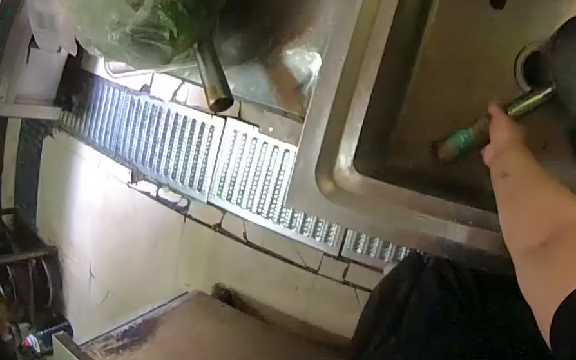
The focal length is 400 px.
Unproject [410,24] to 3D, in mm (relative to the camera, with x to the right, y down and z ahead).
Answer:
(220, -286, 666)

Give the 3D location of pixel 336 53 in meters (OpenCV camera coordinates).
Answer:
(0.062, -0.166, 0.503)

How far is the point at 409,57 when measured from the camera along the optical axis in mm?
668

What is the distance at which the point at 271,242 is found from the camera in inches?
56.04

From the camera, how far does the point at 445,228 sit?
1.533 feet

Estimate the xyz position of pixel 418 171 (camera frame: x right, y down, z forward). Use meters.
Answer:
(0.233, -0.013, 0.687)

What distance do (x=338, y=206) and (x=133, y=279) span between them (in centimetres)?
140.9

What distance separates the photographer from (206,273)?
1504 millimetres

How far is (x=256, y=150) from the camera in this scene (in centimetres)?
145.4

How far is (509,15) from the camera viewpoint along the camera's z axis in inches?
24.35

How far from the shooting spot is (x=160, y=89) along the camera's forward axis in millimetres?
1553

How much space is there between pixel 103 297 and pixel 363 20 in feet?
6.056

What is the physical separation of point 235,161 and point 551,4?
1.163 metres

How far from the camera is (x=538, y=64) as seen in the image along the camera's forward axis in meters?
0.599

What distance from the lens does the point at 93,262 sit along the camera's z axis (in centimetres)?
180.5

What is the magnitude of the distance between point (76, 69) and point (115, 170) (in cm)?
54.4

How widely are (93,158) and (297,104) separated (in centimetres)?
155.5
